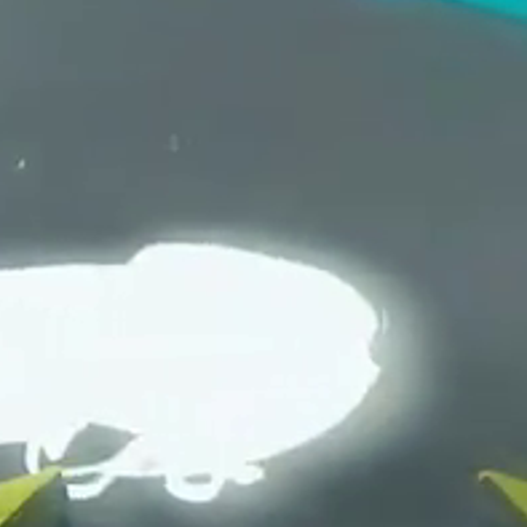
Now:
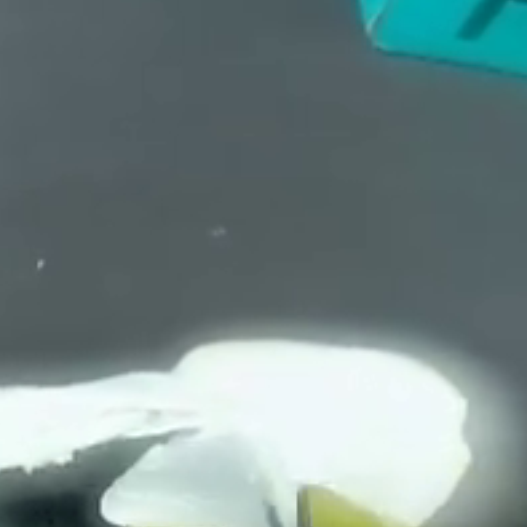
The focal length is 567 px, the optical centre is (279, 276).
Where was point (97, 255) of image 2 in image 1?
[72, 158]
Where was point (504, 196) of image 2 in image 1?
[465, 130]
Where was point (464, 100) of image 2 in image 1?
[438, 33]
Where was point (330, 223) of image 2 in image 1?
[286, 140]
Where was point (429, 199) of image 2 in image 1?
[386, 125]
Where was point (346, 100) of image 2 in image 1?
[318, 26]
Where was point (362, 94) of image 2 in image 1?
[335, 21]
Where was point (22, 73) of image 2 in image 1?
out of view
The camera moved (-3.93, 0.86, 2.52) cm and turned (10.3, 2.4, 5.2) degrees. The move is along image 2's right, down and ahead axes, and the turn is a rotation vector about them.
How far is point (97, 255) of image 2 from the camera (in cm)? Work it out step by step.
Same point in image 1: (72, 158)
Lens distortion: too large to triangulate
Depth ≈ 26.3 cm
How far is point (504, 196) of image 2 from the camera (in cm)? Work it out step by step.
Same point in image 1: (465, 130)
Lens distortion: too large to triangulate
Depth ≈ 31.2 cm
